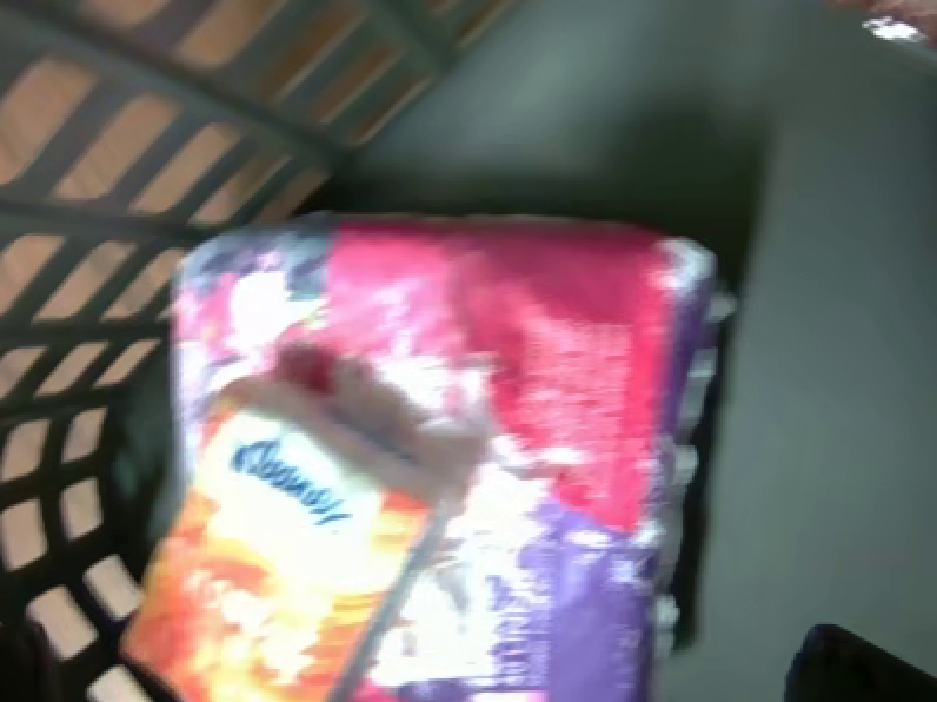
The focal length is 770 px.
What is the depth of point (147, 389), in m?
0.25
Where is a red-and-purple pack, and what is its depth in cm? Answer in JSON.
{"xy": [552, 420], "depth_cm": 16.8}
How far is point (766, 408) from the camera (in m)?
0.21
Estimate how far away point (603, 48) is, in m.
0.20
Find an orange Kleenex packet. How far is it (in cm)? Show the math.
Pixel: (283, 571)
Edge pixels: (178, 519), (382, 627)
Size in pixels = sqrt((382 - 178)^2 + (627 - 519)^2) = 231 px
True size ≈ 5.2 cm
Depth = focal length * true size / size in pixels = 770 * 5.2 / 231 = 17.3 cm
